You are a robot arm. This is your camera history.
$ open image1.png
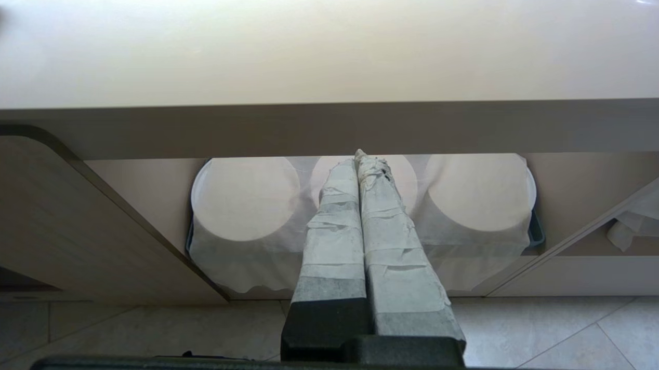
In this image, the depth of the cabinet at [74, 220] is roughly 21.3 inches.
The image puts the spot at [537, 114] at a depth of 13.6 inches.
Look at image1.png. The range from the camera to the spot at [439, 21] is 15.6 inches.
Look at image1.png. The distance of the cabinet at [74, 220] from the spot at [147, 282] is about 14.8 inches.
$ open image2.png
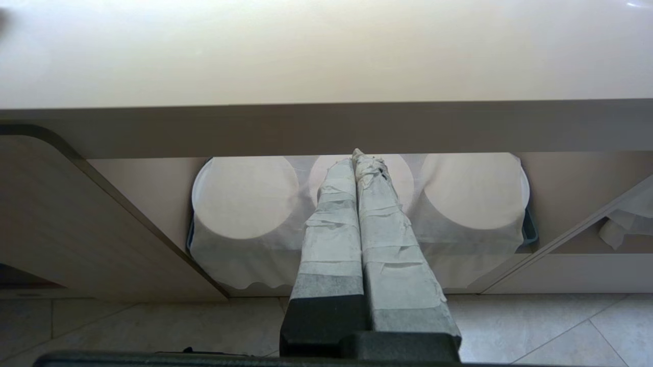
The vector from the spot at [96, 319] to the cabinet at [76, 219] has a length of 29.4 inches.
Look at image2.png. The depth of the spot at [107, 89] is 13.2 inches.
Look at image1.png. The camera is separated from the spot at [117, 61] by 14.1 inches.
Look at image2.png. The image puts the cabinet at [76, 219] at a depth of 21.3 inches.
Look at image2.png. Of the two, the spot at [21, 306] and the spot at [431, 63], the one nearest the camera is the spot at [431, 63].
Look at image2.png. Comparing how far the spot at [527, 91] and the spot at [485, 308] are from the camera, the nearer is the spot at [527, 91].
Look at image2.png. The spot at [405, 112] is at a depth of 13.4 inches.
